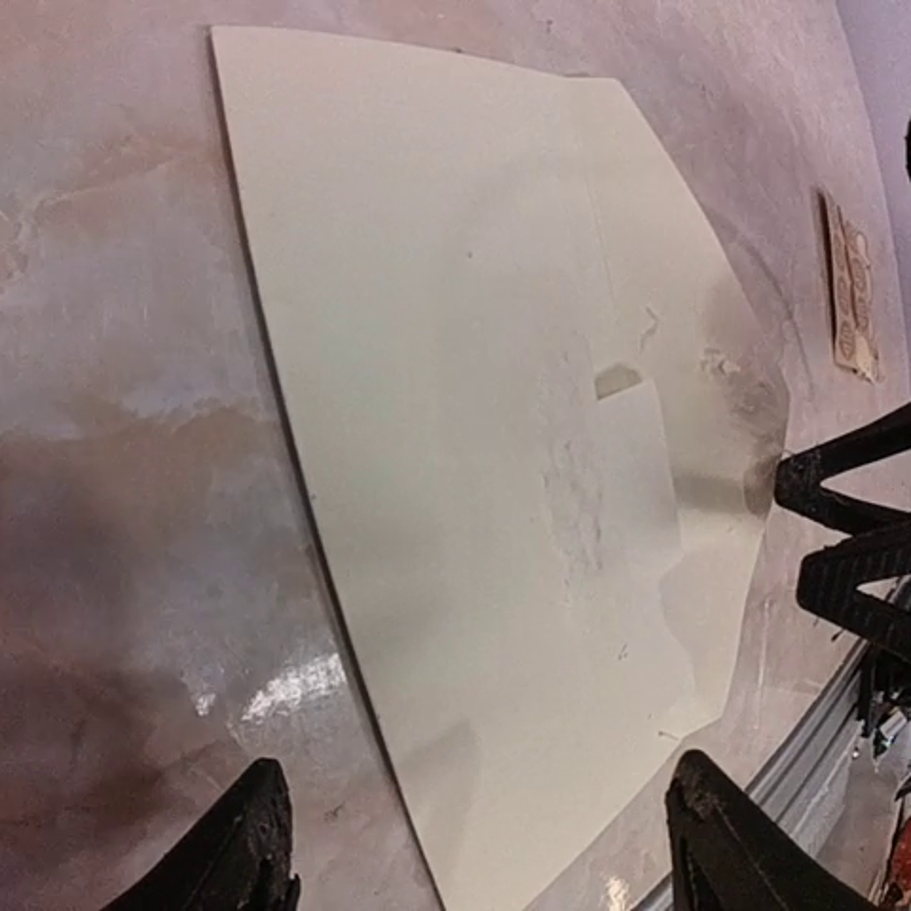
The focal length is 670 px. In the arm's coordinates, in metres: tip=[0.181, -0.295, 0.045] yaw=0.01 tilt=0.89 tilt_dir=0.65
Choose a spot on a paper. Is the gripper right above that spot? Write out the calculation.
Paper: pixel (513, 327)
Where the gripper would land: (337, 723)
Gap right in the image ~ 0.051 m
Gap up in the image ~ 0.082 m
Image right, in the arm's axes = (cos(yaw), sin(yaw)) = (cos(0.01), sin(0.01)) = (1.000, 0.010)
Image up, in the arm's axes = (-sin(yaw), cos(yaw)) = (-0.010, 1.000)
Move = gap right * image right + gap up * image up = 0.051 * (1.000, 0.010) + 0.082 * (-0.010, 1.000) = (0.050, 0.083) m
Target = tip + move = (0.181, -0.295) + (0.050, 0.083) = (0.231, -0.212) m
Length of the move = sqrt(0.050**2 + 0.083**2) = 0.097 m
Lined up (within 0.02 m)? 0.097 >= 0.02, so no
